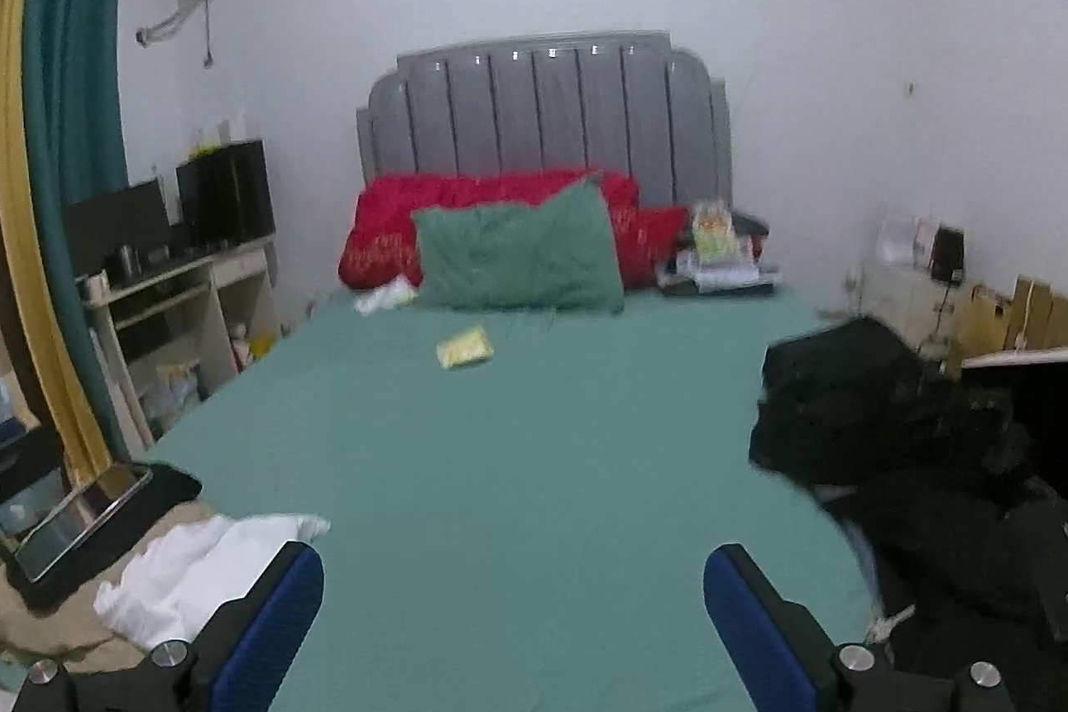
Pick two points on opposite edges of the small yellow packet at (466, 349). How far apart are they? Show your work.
True size ≈ 11.1 cm
Endpoints: (439, 361), (488, 340)
Size in the image = √((488 - 439)² + (361 - 340)²) = 53 px
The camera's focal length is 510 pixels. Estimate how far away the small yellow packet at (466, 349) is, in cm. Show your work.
Depth = focal length · true size / size in the image = 510 · 11.1 / 53 = 106.8 cm
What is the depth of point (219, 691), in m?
0.062
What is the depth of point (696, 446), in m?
0.692
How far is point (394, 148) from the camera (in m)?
1.786
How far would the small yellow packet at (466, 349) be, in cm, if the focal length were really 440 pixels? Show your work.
Depth = focal length · true size / size in the image = 440 · 11.1 / 53 = 92.2 cm
